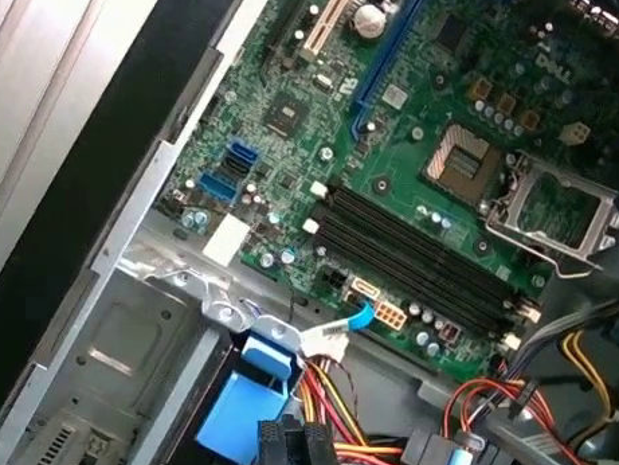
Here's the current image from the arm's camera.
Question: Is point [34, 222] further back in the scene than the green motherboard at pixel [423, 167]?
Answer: nope

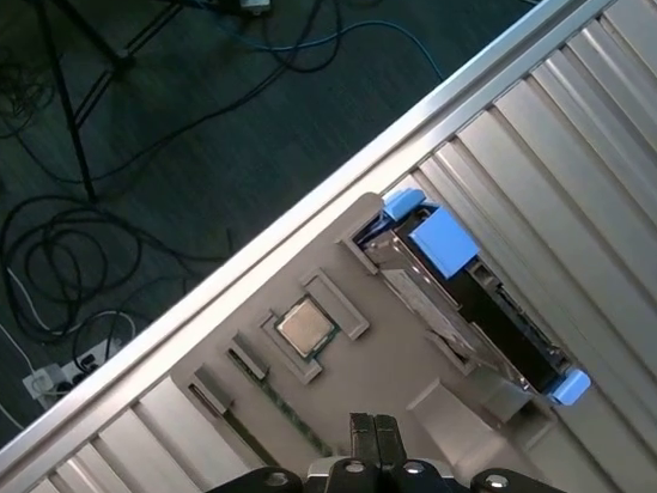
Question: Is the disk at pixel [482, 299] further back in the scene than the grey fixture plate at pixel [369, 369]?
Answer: nope

